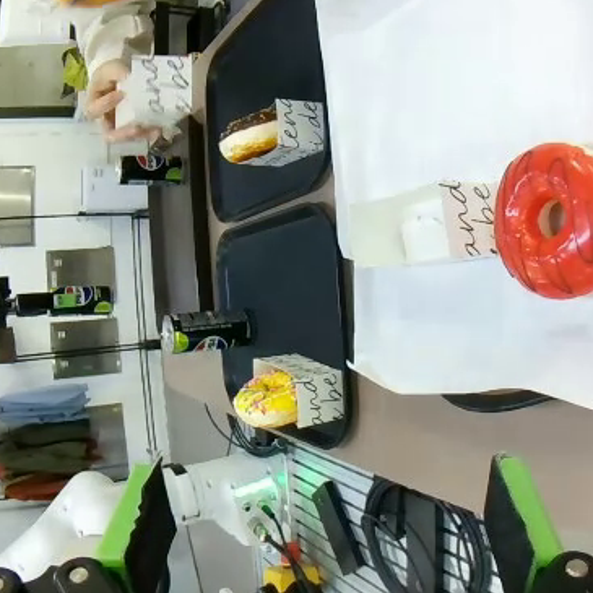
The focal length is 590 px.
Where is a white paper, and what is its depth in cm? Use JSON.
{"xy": [478, 43], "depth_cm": 35.9}
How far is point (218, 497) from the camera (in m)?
1.104
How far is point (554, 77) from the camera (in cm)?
30.8
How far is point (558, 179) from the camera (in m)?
0.286
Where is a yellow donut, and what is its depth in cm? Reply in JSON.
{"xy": [265, 403], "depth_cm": 58.9}
